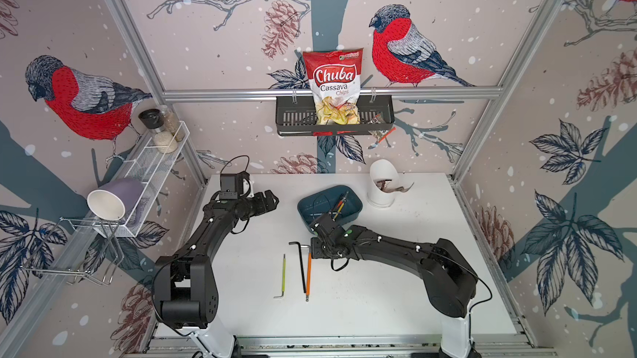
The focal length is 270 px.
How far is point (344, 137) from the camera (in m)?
1.150
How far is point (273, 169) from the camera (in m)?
1.254
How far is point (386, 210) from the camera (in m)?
1.114
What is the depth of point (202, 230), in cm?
56.5
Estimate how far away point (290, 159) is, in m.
1.217
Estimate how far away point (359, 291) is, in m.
0.897
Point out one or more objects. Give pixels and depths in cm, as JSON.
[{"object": "white utensil holder cup", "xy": [383, 174], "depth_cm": 107.6}, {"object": "green hex key", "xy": [284, 262], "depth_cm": 96.4}]
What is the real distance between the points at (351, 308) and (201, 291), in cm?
54.7
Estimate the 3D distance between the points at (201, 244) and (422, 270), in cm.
42.7
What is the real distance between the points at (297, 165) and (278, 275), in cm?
52.9
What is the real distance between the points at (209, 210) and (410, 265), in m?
0.473
